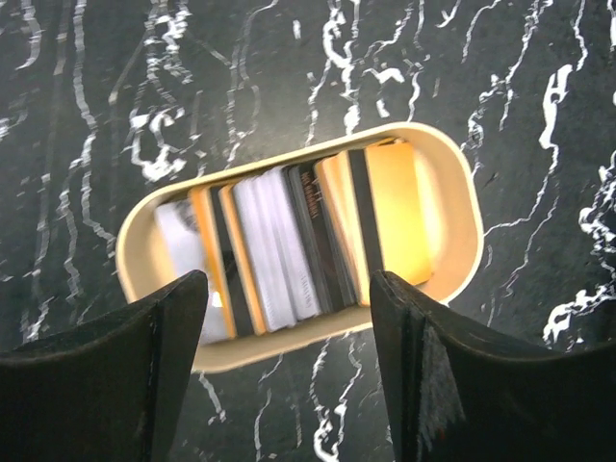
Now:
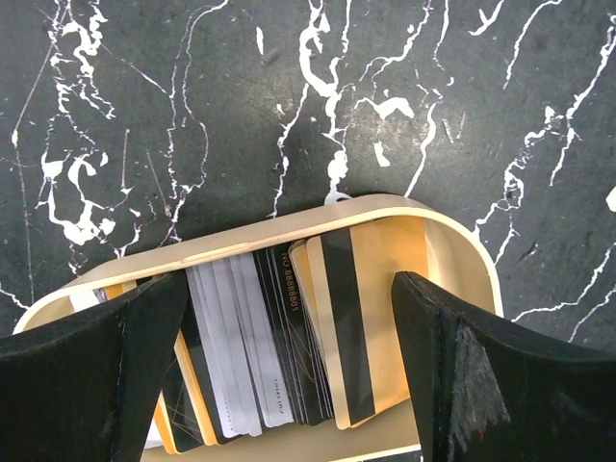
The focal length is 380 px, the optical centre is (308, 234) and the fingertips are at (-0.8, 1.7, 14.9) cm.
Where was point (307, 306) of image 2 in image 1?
[327, 209]
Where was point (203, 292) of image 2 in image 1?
[247, 200]
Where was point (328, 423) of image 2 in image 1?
[349, 309]
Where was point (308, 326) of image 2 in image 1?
[329, 226]
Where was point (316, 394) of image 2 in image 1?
[337, 284]
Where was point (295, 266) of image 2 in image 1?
[317, 177]
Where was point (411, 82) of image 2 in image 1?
[400, 58]
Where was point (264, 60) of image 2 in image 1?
[299, 42]
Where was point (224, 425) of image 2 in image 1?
[269, 319]
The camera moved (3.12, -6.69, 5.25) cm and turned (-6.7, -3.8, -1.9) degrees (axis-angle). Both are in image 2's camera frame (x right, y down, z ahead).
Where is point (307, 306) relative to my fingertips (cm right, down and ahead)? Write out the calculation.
Same point in image 1: (327, 209)
Lens distortion: small
Without the rotation = (327, 209) rotated by (6.7, 3.8, 1.9) degrees = (354, 165)
Disparity in y = 165 − 306 = -141 px
Pixels from centre = 165 − 234 = -69 px
Depth = (focal length × move down − pixels from centre × move ahead) ÷ disparity = (380 × (-6.69) − (-69) × 5.25) ÷ (-141) = (-2542.2 − (-362.25)) ÷ (-141) = -2179.95 ÷ (-141) = 15.5 cm
Right of the camera = (x − centre x) × depth ÷ focal length = (307 − 308) × 15.5 ÷ 380 = 0.0 cm
Down from the camera = (y − centre y) × depth ÷ focal length = (306 − 234) × 15.5 ÷ 380 = 2.9 cm
Offset = (right, down, depth) − fingertips = (0.0, 2.9, 15.5) − (-0.8, 1.7, 14.9) = (0.8, 1.2, 0.6) cm
Between the fingers? maybe
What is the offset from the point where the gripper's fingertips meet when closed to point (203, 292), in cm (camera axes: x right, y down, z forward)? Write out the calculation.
Same point in image 1: (247, 200)
Lens distortion: small
Without the rotation = (247, 200) rotated by (6.7, 3.8, 1.9) degrees = (274, 153)
Disparity in y = 153 − 292 = -139 px
Pixels from centre = 153 − 234 = -81 px
Depth = (focal length × move down − pixels from centre × move ahead) ÷ disparity = (380 × (-6.69) − (-81) × 5.25) ÷ (-139) = (-2542.2 − (-425.25)) ÷ (-139) = -2116.95 ÷ (-139) = 15.2 cm
Right of the camera = (x − centre x) × depth ÷ focal length = (203 − 308) × 15.2 ÷ 380 = -4.2 cm
Down from the camera = (y − centre y) × depth ÷ focal length = (292 − 234) × 15.2 ÷ 380 = 2.3 cm
Offset = (right, down, depth) − fingertips = (-4.2, 2.3, 15.2) − (-0.8, 1.7, 14.9) = (-3.4, 0.6, 0.3) cm
Between the fingers? maybe
